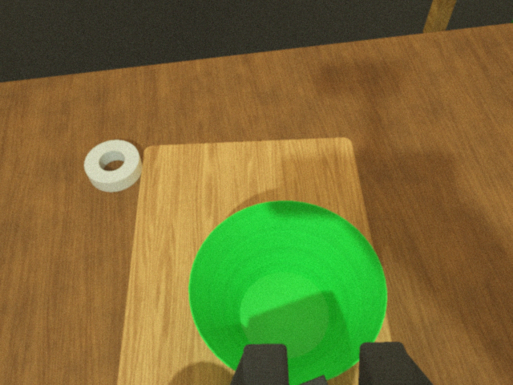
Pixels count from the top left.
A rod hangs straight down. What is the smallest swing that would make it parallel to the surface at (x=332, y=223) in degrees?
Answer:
26°
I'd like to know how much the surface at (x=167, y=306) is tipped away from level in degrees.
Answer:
0°
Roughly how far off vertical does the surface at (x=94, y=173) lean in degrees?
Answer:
89°
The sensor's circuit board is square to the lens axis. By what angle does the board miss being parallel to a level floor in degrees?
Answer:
34°
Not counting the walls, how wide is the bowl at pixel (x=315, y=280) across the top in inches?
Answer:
6.8 inches
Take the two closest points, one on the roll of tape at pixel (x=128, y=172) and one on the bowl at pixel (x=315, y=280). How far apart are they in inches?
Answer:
6.6 inches
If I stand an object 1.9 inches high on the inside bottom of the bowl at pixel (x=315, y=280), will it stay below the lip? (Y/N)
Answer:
Y
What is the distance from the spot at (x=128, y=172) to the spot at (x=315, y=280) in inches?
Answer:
10.0 inches
